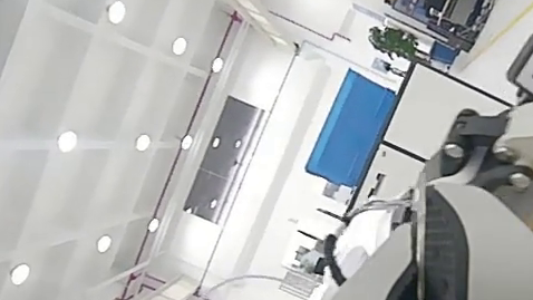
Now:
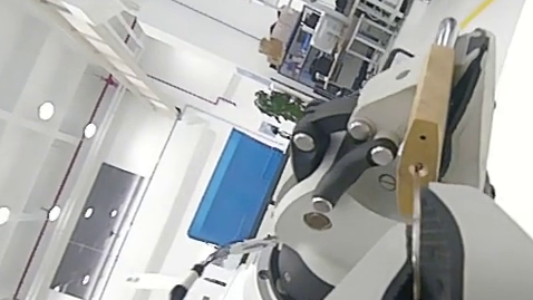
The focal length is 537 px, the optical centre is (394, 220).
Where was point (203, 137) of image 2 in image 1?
[319, 73]
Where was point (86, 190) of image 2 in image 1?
[214, 121]
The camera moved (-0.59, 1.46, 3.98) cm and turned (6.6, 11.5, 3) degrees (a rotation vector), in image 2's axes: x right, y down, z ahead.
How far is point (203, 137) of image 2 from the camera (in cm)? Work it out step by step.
Same point in image 1: (319, 73)
Lens distortion: small
Without the rotation = (319, 73) rotated by (-6.6, -11.5, -3) degrees = (201, 139)
Disparity in x = 201 - 203 = -2 px, too small to triangulate
Depth ≈ 592.5 cm
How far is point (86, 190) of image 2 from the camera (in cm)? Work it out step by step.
Same point in image 1: (214, 121)
Lens distortion: too large to triangulate
Depth ≈ 569.7 cm
